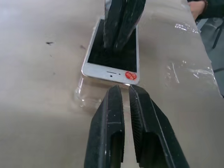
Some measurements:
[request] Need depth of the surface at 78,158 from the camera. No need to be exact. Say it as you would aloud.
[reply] Four inches
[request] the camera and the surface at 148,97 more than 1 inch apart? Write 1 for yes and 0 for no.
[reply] 1
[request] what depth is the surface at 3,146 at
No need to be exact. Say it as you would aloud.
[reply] Four inches
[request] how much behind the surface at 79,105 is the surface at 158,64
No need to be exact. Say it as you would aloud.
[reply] Two inches
